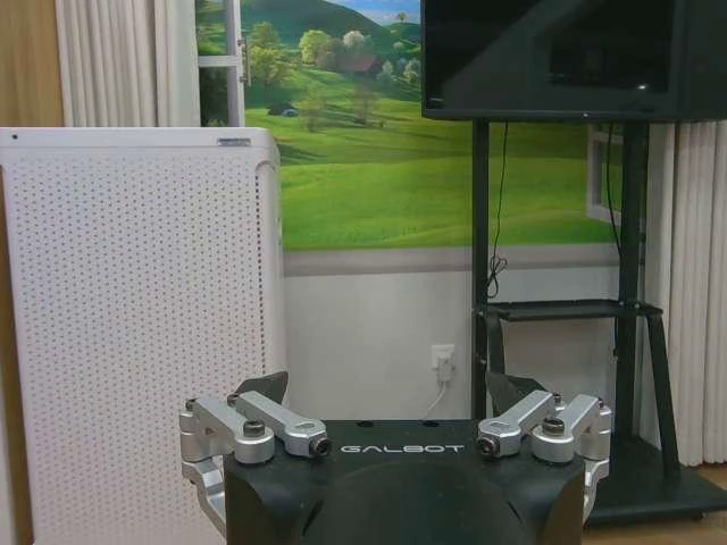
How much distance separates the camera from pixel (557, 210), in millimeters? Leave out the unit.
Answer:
1571
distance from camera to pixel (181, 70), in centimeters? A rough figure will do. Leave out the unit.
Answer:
130
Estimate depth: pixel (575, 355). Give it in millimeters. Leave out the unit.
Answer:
1628
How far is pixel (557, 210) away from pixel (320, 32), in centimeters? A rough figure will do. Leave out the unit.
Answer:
101
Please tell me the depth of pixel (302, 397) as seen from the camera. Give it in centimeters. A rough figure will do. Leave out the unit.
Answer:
157
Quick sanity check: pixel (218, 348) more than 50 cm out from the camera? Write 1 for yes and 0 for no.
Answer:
1
